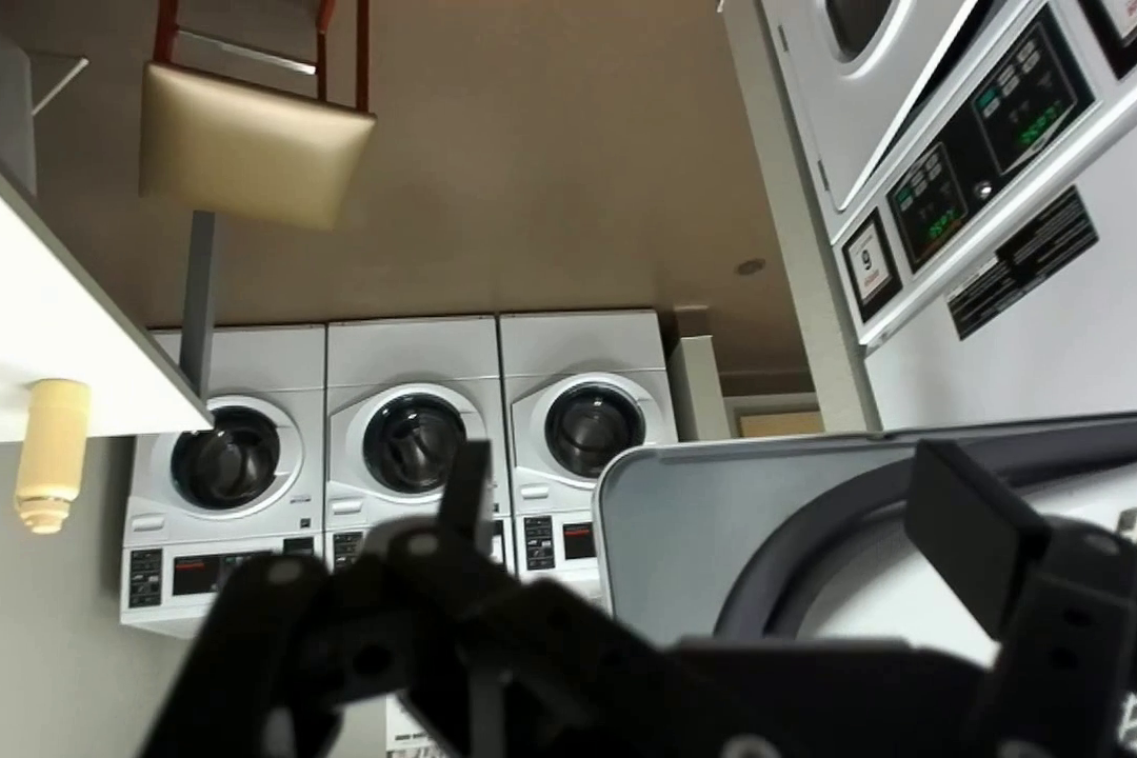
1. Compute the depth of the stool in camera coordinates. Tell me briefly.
The camera is 4.7 ft from the stool.
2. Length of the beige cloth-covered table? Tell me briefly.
I don't see the beige cloth-covered table anywhere in the frame.
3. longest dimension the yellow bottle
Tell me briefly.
1.0 ft.
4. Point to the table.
(0, 305)
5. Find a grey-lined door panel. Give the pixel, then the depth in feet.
(684, 527), 0.9 ft
